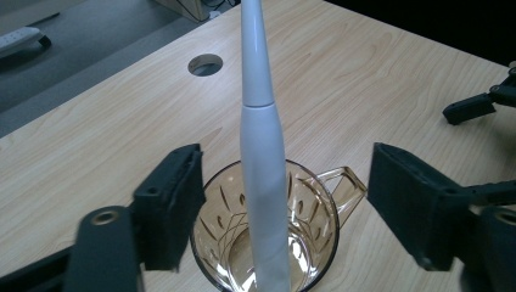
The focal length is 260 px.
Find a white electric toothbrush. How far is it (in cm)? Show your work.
Position in the image: (261, 158)
Opposite edges: (240, 147), (282, 144)
Size in the image = sqrt((282 - 240)^2 + (147 - 144)^2) = 42 px
Physical size: about 2.2 cm
Depth = focal length * physical size / size in the image = 260 * 2.2 / 42 = 13.6 cm
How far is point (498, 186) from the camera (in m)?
0.210
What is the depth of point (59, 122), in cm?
32.0
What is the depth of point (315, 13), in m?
0.434
